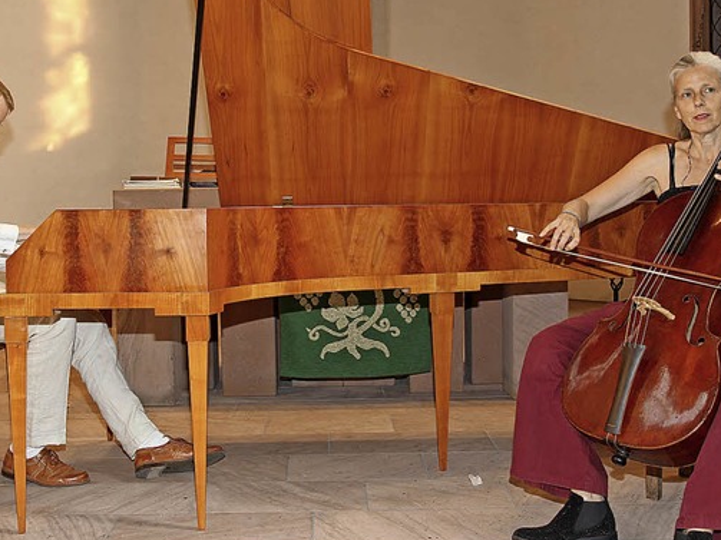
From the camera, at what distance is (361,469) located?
10.9ft

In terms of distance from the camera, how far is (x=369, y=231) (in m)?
2.91

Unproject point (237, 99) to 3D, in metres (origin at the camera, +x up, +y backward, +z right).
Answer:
(0.44, -2.99, -0.32)

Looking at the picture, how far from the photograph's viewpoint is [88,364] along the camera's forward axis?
10.4ft

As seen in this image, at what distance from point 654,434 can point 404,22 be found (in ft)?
19.9

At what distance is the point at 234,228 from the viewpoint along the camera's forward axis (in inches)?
105

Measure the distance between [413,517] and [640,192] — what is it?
3.17 ft

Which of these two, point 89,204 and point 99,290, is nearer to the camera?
point 99,290

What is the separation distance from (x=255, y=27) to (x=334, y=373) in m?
1.79

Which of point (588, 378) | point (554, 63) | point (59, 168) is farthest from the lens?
point (554, 63)

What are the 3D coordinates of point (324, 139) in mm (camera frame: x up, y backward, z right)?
(346, -3102, -95)

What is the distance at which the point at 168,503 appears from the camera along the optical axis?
2.97 m

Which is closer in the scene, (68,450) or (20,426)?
(20,426)

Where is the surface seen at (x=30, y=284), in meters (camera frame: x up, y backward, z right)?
(-0.03, -2.60, -0.74)

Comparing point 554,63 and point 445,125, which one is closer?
point 445,125

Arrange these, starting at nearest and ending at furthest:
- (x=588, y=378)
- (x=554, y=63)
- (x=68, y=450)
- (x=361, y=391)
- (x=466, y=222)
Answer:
(x=588, y=378) < (x=466, y=222) < (x=68, y=450) < (x=361, y=391) < (x=554, y=63)

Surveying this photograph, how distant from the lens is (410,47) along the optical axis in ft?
26.1

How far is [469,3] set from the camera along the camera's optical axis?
312 inches

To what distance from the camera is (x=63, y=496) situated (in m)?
3.06

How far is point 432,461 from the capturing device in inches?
134

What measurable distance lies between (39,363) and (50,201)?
139 inches

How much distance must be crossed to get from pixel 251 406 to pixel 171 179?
3.14 ft

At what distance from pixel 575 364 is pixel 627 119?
512 cm
